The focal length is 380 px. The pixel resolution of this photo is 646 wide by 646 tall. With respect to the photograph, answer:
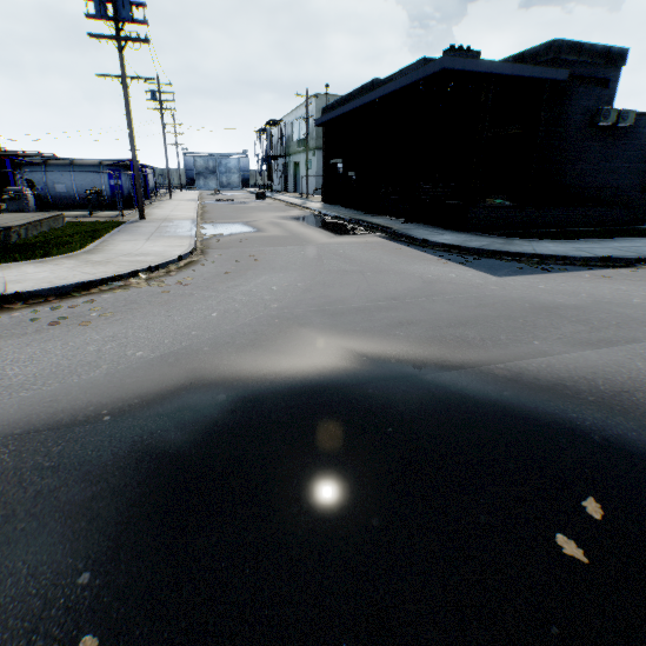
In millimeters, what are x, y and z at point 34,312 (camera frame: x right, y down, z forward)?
(-4803, -189, 6172)

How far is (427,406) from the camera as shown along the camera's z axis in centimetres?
387

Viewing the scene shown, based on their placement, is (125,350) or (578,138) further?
(578,138)

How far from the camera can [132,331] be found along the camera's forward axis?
18.1 feet

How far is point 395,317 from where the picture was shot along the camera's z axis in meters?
6.26

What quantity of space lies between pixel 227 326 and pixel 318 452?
3.10 meters

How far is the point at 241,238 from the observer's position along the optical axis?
1393 centimetres

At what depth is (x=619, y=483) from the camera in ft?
9.74

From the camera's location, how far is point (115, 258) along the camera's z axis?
30.7 feet

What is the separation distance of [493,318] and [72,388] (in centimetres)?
600

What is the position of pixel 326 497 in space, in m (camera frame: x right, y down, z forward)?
(0.02, 1.24, 2.78)

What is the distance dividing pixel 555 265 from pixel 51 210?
26045 millimetres

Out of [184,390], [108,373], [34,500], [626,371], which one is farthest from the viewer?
[626,371]

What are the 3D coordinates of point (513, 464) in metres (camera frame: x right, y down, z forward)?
(1.53, 1.13, 3.13)

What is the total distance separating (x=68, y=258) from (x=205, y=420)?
8.20m

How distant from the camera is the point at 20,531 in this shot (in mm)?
2463

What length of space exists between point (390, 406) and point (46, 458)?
303 centimetres

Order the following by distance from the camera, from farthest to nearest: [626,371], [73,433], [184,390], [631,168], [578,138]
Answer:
[631,168] → [578,138] → [626,371] → [184,390] → [73,433]

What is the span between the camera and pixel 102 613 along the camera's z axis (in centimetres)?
204

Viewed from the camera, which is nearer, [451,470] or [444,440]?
[451,470]

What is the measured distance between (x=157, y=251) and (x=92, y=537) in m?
9.12

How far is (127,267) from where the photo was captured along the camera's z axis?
8424mm

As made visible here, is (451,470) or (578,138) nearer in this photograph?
(451,470)
